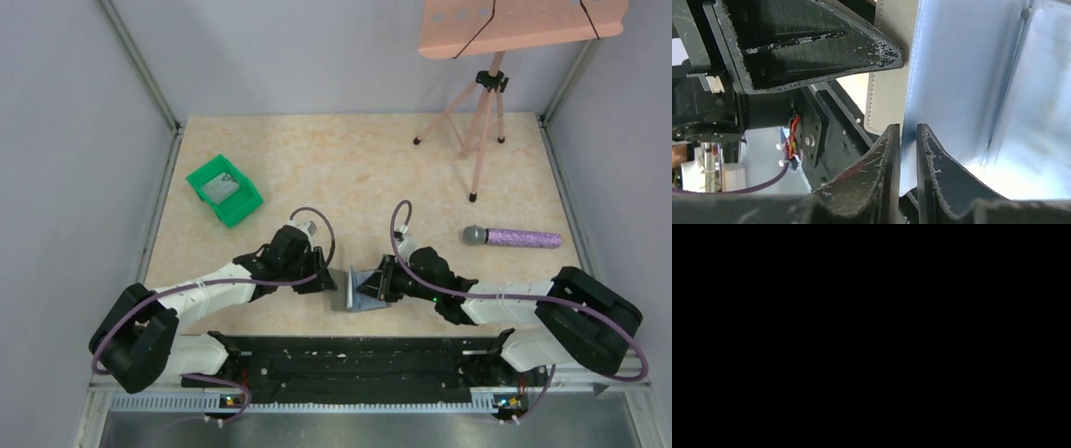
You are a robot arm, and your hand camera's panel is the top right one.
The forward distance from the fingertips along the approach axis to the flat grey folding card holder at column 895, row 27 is 0.047 meters.
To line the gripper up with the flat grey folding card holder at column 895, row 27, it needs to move 0.007 meters left.
